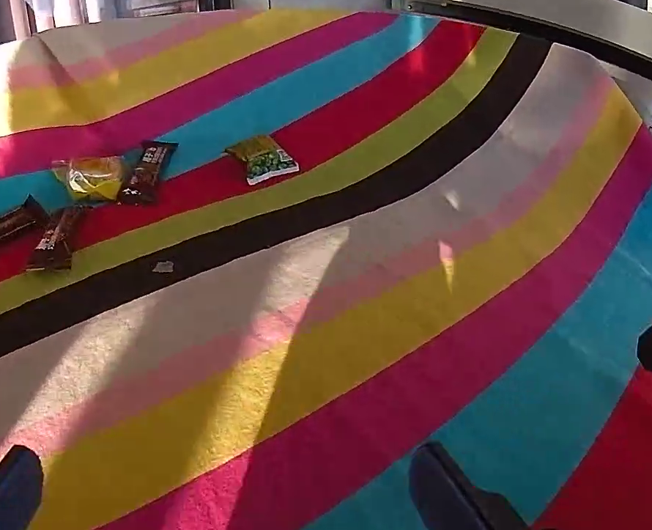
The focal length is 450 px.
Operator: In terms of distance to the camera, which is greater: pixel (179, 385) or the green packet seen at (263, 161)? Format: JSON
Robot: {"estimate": "green packet seen at (263, 161)"}
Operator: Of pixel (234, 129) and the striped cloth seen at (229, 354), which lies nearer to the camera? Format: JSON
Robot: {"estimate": "striped cloth seen at (229, 354)"}
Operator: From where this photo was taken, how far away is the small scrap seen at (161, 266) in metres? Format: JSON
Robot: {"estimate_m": 0.284}
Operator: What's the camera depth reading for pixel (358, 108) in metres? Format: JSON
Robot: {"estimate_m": 0.477}
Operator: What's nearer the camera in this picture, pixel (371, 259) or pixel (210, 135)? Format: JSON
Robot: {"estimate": "pixel (371, 259)"}
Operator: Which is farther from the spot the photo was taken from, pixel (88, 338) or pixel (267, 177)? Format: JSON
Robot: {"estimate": "pixel (267, 177)"}
